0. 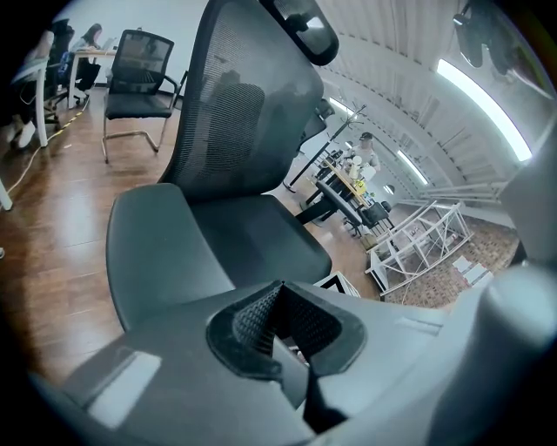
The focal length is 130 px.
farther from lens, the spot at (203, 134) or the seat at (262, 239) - The seat at (262, 239)
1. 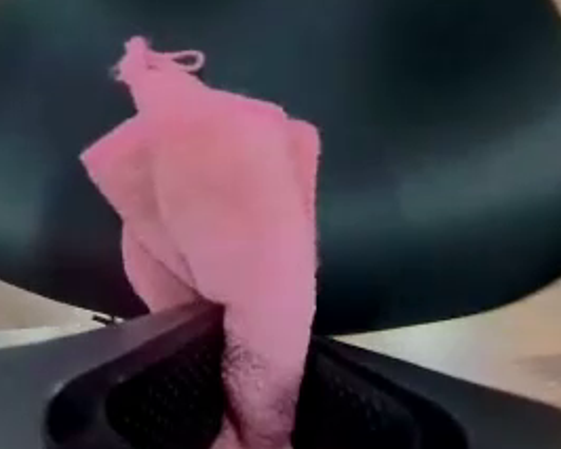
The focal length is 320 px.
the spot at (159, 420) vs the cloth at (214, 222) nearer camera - The spot at (159, 420)
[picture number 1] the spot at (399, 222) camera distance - 98 millimetres
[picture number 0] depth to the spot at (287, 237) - 472 millimetres
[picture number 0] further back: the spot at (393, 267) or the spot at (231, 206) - The spot at (393, 267)
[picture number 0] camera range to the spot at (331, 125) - 3350 millimetres
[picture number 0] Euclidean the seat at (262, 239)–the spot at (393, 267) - 2937 millimetres
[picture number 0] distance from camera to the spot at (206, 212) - 351 millimetres
